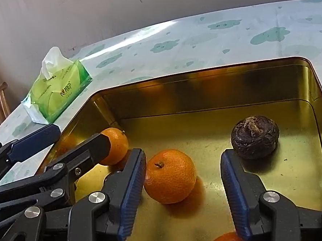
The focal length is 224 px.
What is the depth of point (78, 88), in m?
0.40
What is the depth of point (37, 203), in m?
0.08
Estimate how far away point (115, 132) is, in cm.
20.8
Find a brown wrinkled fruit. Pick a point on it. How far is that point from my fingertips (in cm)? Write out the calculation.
Where the fingertips would meet: at (183, 160), depth ≈ 12.9 cm
Brown wrinkled fruit: at (254, 138), depth ≈ 15.3 cm
Forward = object depth − fingertip depth = 15.3 − 12.9 = 2.4 cm
Right of the fingertips ≈ 5.1 cm
Down from the fingertips ≈ -0.8 cm
Distance = √(forward² + right² + down²) = √(2.4² + 5.1² + (-0.8)²) = 5.7 cm
